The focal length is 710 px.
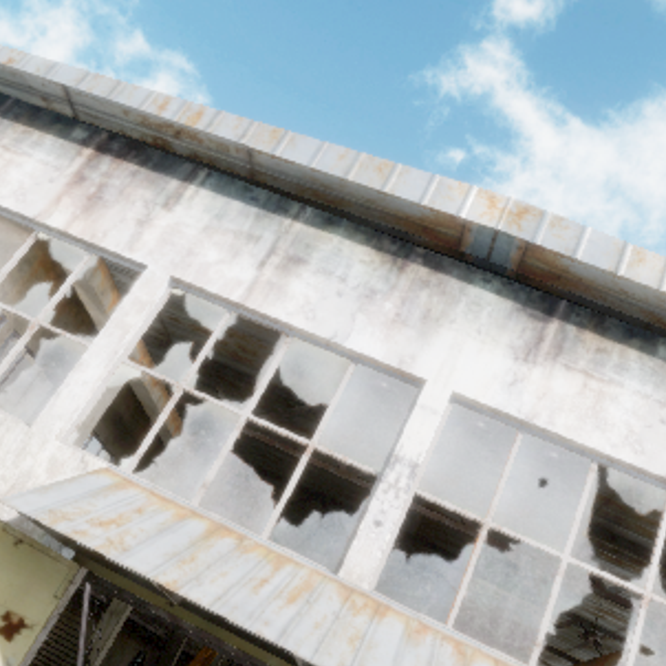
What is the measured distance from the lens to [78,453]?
8.33 metres

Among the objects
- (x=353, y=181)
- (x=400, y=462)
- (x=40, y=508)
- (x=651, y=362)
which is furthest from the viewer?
(x=353, y=181)

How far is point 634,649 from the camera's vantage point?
7366 millimetres

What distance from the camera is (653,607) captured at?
56.9 feet

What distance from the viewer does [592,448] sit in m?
8.37

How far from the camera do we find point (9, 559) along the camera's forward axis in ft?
23.2

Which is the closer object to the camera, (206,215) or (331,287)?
(331,287)

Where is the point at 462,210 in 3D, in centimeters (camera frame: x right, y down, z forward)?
(170, -161, 937)

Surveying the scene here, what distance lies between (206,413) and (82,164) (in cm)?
729

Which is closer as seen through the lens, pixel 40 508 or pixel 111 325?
pixel 40 508

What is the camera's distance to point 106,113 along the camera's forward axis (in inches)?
423

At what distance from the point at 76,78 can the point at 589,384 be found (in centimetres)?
854

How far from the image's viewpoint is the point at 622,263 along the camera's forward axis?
29.3 ft

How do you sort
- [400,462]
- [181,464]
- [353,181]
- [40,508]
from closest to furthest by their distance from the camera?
[40,508]
[400,462]
[353,181]
[181,464]

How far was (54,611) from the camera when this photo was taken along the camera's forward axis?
7525 millimetres

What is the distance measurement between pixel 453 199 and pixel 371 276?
4.88 ft

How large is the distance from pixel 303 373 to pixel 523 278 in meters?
6.82

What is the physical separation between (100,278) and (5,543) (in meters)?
5.79

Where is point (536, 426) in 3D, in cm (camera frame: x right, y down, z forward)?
(247, 114, 852)

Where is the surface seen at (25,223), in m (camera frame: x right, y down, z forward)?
(-4.46, -1.57, 10.27)

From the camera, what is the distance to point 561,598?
20187 millimetres

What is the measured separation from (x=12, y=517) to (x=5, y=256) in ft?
25.0
